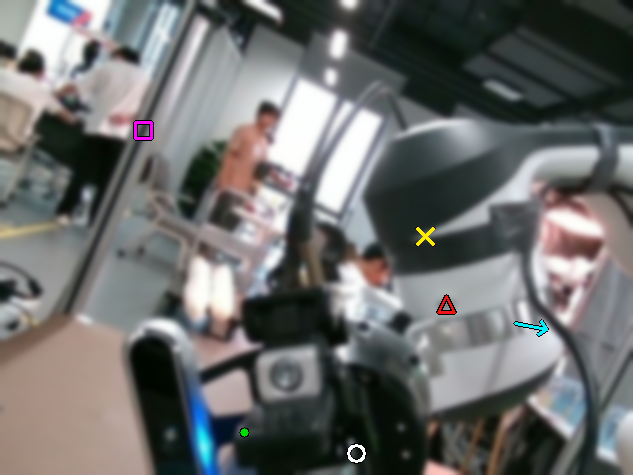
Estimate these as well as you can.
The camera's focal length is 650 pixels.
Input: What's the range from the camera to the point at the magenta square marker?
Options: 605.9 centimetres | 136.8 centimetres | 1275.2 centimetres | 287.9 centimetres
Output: 136.8 centimetres
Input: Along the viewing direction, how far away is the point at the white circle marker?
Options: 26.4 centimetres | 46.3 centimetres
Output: 26.4 centimetres
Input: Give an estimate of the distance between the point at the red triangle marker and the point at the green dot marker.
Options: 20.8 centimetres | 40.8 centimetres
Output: 20.8 centimetres
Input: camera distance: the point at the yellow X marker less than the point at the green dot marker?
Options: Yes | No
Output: No
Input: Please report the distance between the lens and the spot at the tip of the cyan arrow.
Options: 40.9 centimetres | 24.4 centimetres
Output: 40.9 centimetres
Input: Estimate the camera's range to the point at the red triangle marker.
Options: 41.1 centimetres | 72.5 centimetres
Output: 41.1 centimetres
